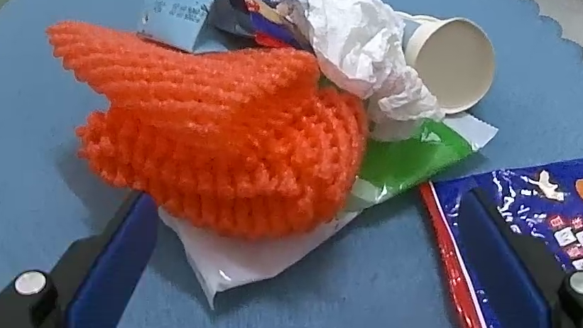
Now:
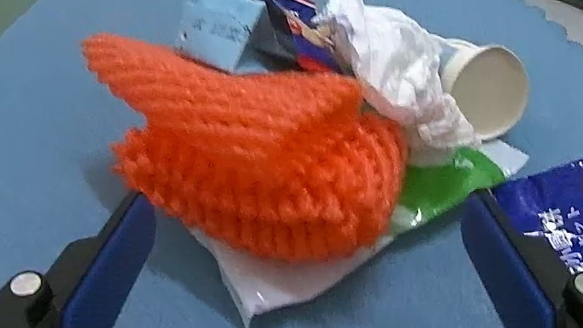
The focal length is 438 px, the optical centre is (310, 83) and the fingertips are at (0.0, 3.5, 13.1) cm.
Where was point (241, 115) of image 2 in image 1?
[194, 90]
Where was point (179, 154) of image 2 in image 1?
[139, 134]
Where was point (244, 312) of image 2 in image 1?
[208, 290]
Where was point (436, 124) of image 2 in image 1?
[396, 96]
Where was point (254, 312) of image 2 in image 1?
[217, 290]
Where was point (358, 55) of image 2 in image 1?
[314, 30]
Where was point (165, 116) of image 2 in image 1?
[123, 96]
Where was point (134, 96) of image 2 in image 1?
[96, 79]
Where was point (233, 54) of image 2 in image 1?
[192, 33]
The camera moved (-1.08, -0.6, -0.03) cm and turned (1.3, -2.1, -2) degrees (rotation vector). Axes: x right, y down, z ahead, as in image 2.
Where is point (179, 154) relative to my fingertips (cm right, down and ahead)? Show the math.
In image 1: (139, 134)
Lens distortion: too large to triangulate
Estimated depth ≈ 16.2 cm
Right of the camera ≈ -5.0 cm
Down from the camera ≈ 2.7 cm
From the fingertips = (right, down, depth) - fingertips = (-5.0, 2.7, 16.2) - (0.0, 3.5, 13.1) = (-5.0, -0.8, 3.1) cm
Between the fingers? no
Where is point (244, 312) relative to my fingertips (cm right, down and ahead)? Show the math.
In image 1: (208, 290)
Lens distortion: too large to triangulate
Estimated depth ≈ 14.6 cm
Right of the camera ≈ -2.4 cm
Down from the camera ≈ 8.5 cm
From the fingertips = (right, down, depth) - fingertips = (-2.4, 8.5, 14.6) - (0.0, 3.5, 13.1) = (-2.4, 5.0, 1.5) cm
Between the fingers? no
